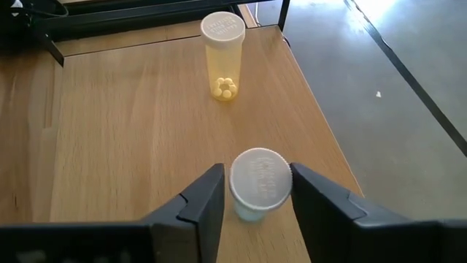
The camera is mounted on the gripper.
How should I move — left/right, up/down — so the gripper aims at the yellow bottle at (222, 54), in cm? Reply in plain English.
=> In its own frame, the gripper should go toward the yellow bottle at (222, 54) by 2.0 cm left and 4.9 cm up.
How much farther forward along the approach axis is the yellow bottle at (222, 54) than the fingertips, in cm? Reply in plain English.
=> Looking down the gripper's axis, the fingertips are behind the yellow bottle at (222, 54) by 5.7 cm.
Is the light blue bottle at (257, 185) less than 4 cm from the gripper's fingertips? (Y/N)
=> Y.
